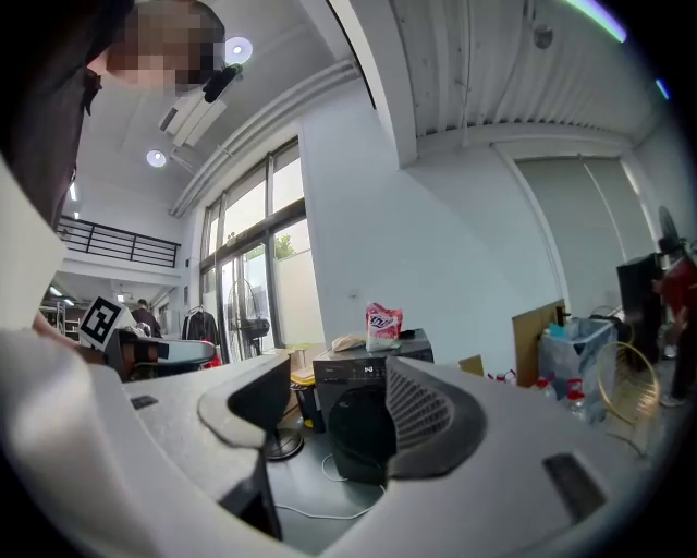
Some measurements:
Distance (the pink pouch near (x=384, y=324), the surface at (x=272, y=183)): 3.11 m
Distance (the surface at (x=369, y=203), the surface at (x=303, y=182)): 1.02 m
Distance (the surface at (x=257, y=261), the surface at (x=339, y=253)): 1.65 m
Distance (the surface at (x=317, y=144), the surface at (x=309, y=265)): 1.78 m
the pink pouch near (x=384, y=324) depth (from camera): 0.82 m
farther item, the surface at (x=272, y=183) vs the surface at (x=339, y=253): the surface at (x=272, y=183)
camera depth of the surface at (x=369, y=203): 1.59 m
